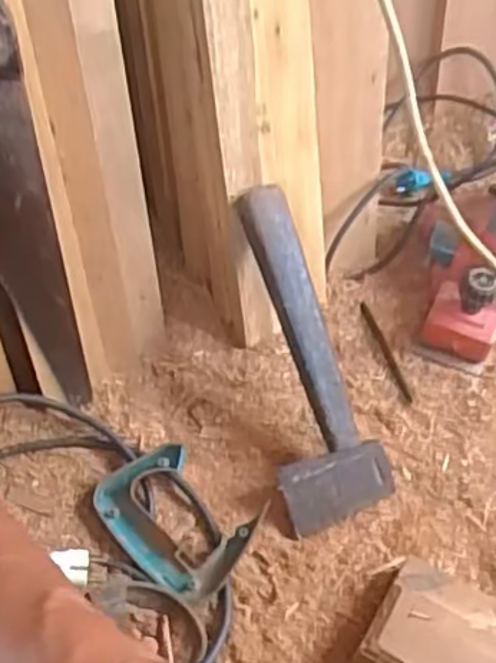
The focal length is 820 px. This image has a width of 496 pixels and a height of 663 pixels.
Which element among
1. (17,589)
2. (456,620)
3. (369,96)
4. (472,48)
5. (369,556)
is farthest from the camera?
(472,48)

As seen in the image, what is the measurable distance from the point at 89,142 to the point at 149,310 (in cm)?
20.7

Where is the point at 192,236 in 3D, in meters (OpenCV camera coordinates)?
(-0.064, -0.105, 0.941)

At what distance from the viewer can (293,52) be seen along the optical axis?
79.8 centimetres

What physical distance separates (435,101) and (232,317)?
0.47 meters

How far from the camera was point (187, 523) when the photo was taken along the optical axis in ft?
2.69

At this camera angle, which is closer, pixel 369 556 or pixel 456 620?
pixel 456 620

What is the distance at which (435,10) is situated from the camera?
3.920ft

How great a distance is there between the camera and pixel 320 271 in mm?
911

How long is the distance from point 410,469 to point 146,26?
533 mm

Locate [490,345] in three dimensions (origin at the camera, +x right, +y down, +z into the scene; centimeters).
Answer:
(27.0, 1.8, 94.4)

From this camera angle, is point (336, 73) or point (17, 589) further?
point (336, 73)

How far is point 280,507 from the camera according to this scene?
82.1cm

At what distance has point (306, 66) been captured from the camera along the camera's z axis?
803 mm

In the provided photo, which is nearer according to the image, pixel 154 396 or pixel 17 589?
pixel 17 589

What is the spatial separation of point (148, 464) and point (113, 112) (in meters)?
0.33

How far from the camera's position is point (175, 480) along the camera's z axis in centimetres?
83.8

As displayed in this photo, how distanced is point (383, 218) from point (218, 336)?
11.26 inches

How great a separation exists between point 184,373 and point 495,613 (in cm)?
40.1

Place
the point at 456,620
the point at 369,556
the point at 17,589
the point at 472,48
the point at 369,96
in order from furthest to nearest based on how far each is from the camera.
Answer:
the point at 472,48, the point at 369,96, the point at 369,556, the point at 456,620, the point at 17,589

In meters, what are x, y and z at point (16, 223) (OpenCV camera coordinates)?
(-0.201, -0.092, 0.715)

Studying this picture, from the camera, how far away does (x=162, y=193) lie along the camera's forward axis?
3.214 feet

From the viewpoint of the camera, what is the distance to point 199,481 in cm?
86.5
